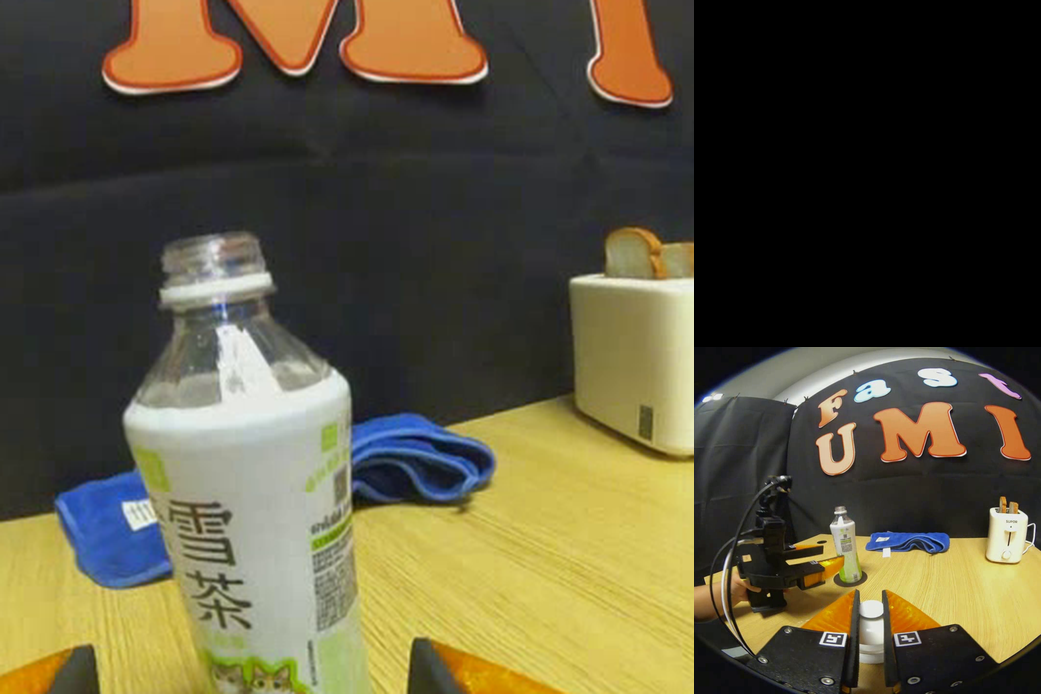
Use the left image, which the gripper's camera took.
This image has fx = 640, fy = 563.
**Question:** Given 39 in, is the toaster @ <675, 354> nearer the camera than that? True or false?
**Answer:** True.

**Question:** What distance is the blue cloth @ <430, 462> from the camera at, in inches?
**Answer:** Close to 17.6 in.

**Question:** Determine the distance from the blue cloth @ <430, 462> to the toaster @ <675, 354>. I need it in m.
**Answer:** My estimate is 0.232 m.

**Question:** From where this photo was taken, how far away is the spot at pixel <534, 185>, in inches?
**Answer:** Approximately 23.3 in.

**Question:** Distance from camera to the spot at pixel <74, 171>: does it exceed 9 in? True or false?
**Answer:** True.

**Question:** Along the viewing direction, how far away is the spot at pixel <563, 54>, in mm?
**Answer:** 570 mm or so.

